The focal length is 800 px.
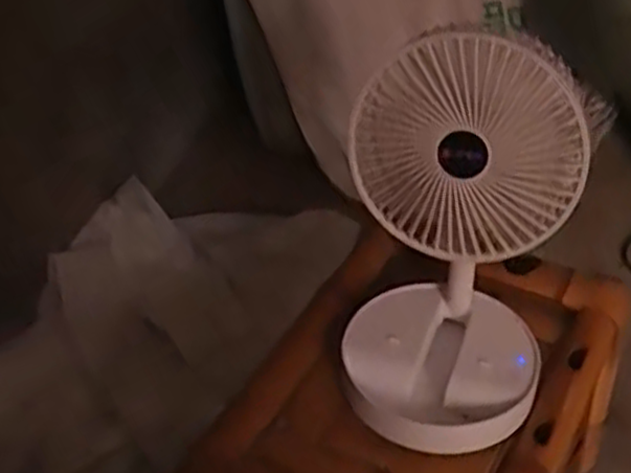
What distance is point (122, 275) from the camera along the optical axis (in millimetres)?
1073

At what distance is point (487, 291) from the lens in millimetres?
722

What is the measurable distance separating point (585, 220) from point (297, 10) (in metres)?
0.536

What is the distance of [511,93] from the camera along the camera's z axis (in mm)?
511

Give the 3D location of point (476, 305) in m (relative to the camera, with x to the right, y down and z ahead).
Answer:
(0.141, 0.060, 0.700)

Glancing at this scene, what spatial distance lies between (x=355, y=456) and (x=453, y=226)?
0.707 ft

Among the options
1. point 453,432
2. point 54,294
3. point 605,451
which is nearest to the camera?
point 453,432

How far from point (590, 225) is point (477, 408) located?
0.680 meters

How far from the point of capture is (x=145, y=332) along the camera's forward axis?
1.037 m

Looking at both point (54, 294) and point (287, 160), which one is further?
point (287, 160)

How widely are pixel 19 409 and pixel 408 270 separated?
0.509 meters

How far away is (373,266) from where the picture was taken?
0.776 metres

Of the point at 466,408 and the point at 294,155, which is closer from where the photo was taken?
the point at 466,408

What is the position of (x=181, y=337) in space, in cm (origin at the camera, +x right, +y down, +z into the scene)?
(-18.5, 14.0, 112.1)

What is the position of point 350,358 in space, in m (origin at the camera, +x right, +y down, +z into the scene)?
(0.028, 0.100, 0.661)

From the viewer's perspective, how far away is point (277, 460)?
65.1 cm

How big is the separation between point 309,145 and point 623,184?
484 millimetres

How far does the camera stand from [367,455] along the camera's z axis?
2.121 feet

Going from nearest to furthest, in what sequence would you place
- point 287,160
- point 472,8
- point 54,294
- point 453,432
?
point 453,432, point 54,294, point 472,8, point 287,160

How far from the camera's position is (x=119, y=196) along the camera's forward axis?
3.586 feet

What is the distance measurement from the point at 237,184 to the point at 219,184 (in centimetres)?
3.2

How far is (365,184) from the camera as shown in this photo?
571 millimetres
